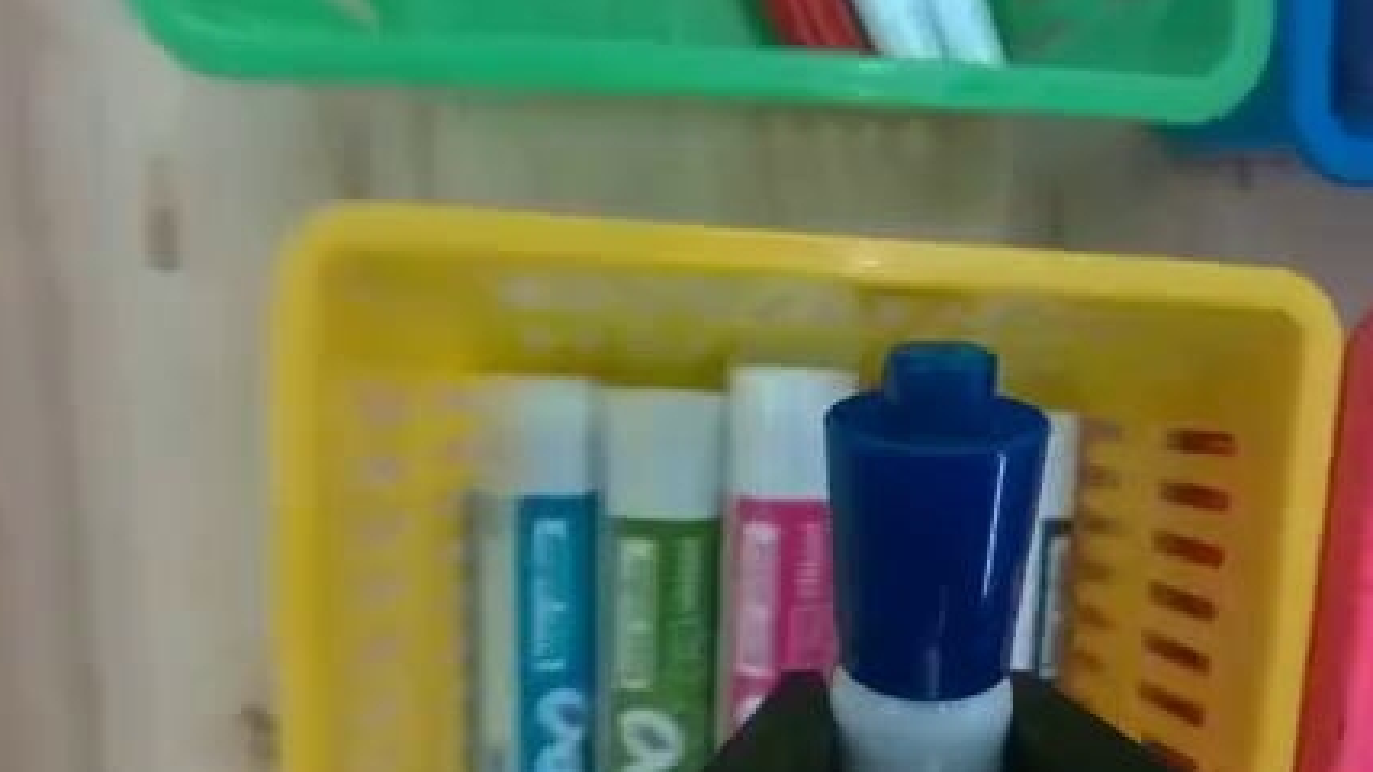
(1) Let's figure out how wide the blue cap at pixel (x=940, y=442) is. Report lengths in inches. Leave out the unit.
Solution: 0.6
(2) how long is the blue cap at pixel (x=940, y=442) actually, not in the image
Report lengths in inches. Leave out the unit.
Solution: 1.1
(3) Which one is less deep in the scene, the yellow basket or the blue cap at pixel (x=940, y=442)?
Solution: blue cap
